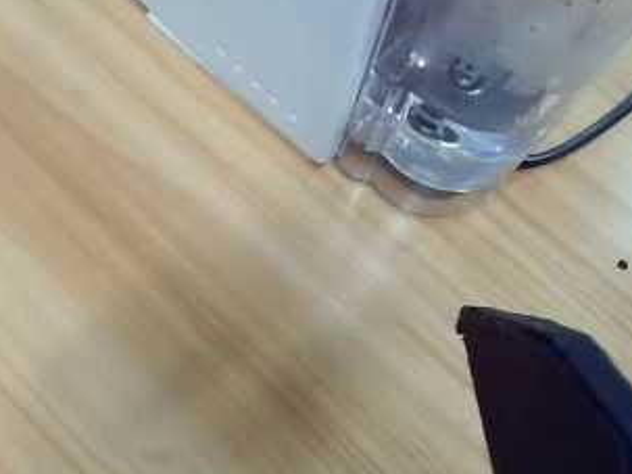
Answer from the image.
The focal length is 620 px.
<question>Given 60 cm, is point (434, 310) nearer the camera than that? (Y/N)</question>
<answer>Y</answer>
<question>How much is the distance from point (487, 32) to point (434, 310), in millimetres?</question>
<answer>123 mm</answer>
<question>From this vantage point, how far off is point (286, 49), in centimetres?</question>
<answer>27.1 cm</answer>
